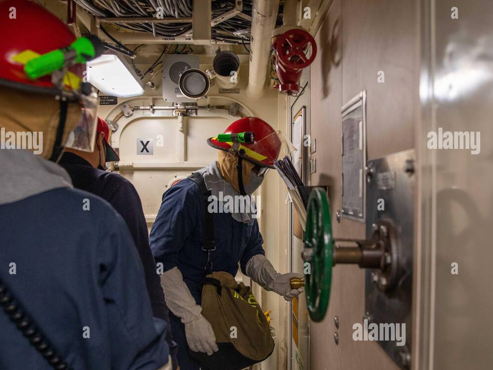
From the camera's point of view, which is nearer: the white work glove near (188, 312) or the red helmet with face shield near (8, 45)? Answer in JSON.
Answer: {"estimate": "red helmet with face shield"}
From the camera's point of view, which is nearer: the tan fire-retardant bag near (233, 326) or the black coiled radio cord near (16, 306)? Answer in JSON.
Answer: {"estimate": "black coiled radio cord"}
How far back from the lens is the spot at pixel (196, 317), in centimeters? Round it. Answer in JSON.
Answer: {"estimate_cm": 149}
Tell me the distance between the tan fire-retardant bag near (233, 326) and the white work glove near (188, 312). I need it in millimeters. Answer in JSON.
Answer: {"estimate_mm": 182}
